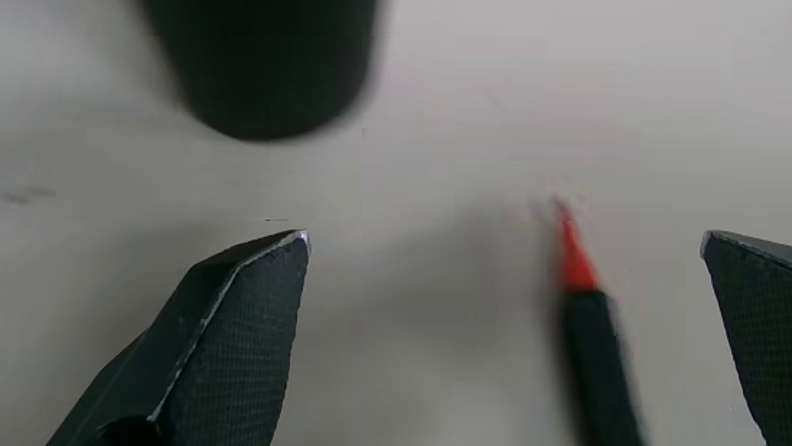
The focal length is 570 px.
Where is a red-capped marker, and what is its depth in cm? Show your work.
Pixel: (597, 355)
Edge pixels: (568, 380), (625, 367)
Apparent size = √((625 − 568)² + (380 − 367)²) = 58 px
True size ≈ 1.4 cm
Depth = focal length × true size / apparent size = 570 × 1.4 / 58 = 13.8 cm
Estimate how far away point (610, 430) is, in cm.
13.0
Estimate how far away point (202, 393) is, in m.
0.063
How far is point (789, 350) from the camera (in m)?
0.075
